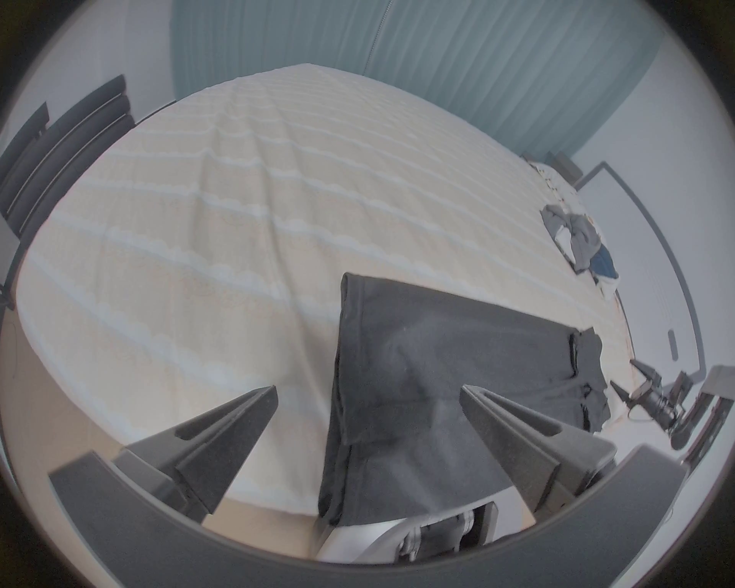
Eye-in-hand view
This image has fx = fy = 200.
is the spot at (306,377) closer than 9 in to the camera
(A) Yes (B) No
A
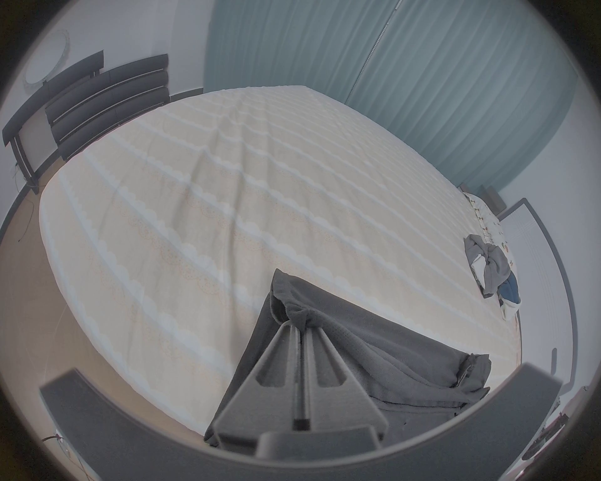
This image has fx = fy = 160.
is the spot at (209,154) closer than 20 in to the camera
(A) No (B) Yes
B
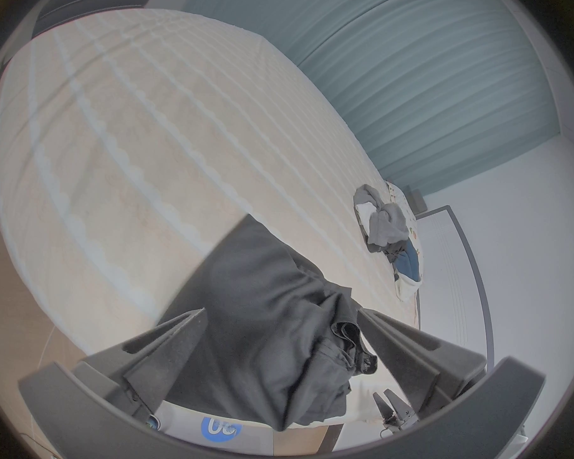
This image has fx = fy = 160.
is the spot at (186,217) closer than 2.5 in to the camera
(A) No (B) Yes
A
